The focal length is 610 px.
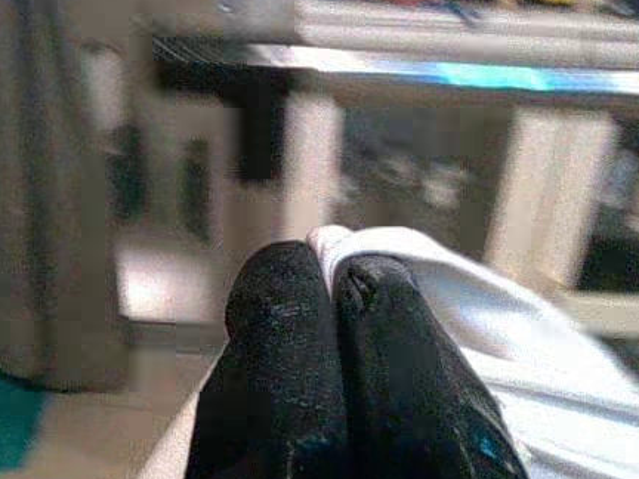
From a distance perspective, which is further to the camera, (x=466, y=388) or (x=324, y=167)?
(x=324, y=167)

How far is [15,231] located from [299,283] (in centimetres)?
100.6

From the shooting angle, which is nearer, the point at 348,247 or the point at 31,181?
the point at 348,247

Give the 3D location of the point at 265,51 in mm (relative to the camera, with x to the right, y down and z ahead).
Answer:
(-17, -60, 190)

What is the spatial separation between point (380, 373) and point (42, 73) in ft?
3.20

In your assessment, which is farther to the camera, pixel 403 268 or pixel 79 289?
pixel 79 289

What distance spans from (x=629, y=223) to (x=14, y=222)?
3.121 ft

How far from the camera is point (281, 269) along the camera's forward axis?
8.2 cm

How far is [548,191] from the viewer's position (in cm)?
84.1

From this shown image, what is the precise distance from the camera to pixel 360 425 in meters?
0.06

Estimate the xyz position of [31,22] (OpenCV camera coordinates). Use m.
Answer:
(-0.435, -0.328, 0.871)

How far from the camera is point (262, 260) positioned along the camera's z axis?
0.09 metres

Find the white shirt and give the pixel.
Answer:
[463, 300]

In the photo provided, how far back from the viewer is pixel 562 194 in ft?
2.77

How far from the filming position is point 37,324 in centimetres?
106.5

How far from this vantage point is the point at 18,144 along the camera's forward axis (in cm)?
91.3

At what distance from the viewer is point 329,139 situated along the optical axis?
78.6 cm

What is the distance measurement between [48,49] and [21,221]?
0.28 m
